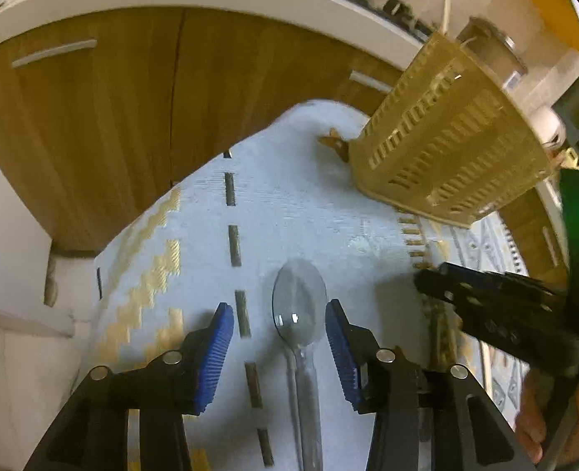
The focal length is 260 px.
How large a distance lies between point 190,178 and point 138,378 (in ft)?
0.428

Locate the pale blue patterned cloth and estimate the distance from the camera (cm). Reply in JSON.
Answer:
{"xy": [305, 202], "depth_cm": 18.2}

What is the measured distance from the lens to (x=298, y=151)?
203 millimetres

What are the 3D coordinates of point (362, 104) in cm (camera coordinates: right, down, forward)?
(11.5, -20.5, 35.3)

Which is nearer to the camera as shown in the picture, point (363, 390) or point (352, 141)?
point (363, 390)

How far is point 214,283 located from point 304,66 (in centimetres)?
29.3

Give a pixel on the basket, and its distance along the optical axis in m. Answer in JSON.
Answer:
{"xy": [446, 164], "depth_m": 0.165}

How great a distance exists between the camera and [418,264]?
19.9cm

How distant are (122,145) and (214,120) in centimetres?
15.8

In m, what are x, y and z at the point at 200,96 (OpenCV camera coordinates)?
(-0.120, -0.192, 0.299)

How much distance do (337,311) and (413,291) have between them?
0.111 meters

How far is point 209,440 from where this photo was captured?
0.316ft

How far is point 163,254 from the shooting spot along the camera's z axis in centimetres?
13.2

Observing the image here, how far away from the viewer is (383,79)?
0.306 metres

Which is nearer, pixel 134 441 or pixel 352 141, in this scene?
pixel 134 441

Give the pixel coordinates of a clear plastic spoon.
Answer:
(300, 315)

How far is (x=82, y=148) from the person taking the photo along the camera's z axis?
0.979ft

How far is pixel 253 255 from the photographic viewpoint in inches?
5.94

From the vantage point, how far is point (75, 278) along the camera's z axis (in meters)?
0.613

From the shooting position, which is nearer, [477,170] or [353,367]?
[353,367]
